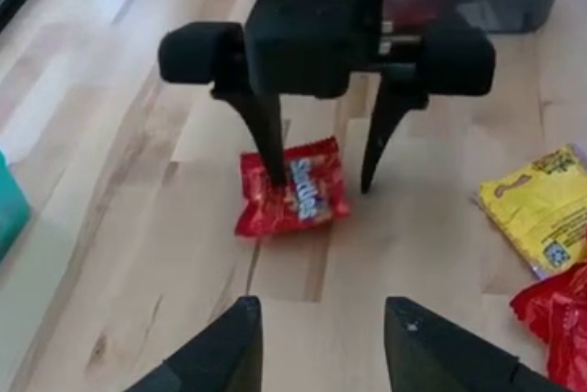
How far left or right of the fingertips is the yellow candy packet at (539, 204)? Measure in centimetres. Round it. Use a full sentence.
I need to move sideways to line up with the yellow candy packet at (539, 204), and the move is 14cm to the right.
Work out how far the gripper fingertips are from the red packet at (295, 207). Measure in centimetres. Round it. Use a full sentence.
The gap between the jaw tips and the red packet at (295, 207) is about 22cm.
depth from camera for the yellow candy packet at (539, 204)
Measure in centimetres. Round it. Use a full sentence.
The depth of the yellow candy packet at (539, 204) is 30cm.
